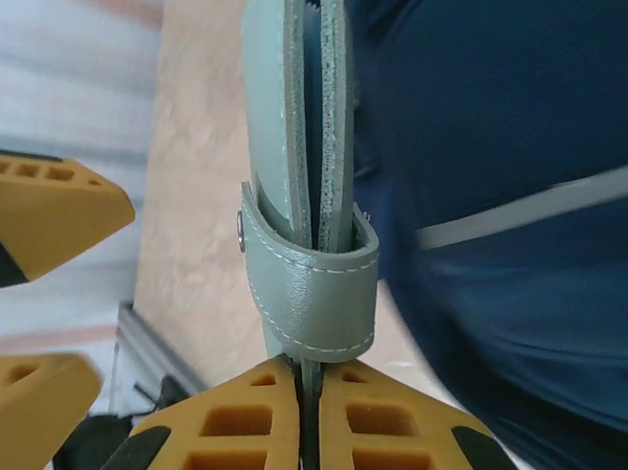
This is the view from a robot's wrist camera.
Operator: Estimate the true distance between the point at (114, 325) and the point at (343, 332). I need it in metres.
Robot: Somewhere around 0.722 metres.
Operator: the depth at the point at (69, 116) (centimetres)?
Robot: 57.1 centimetres from the camera.
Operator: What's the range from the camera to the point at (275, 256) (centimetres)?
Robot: Somewhere near 7.3 centimetres.
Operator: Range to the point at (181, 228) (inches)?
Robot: The camera is 21.0 inches from the point at (181, 228).
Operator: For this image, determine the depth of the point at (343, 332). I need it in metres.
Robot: Depth: 0.075 metres.
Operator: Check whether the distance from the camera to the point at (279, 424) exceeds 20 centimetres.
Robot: no
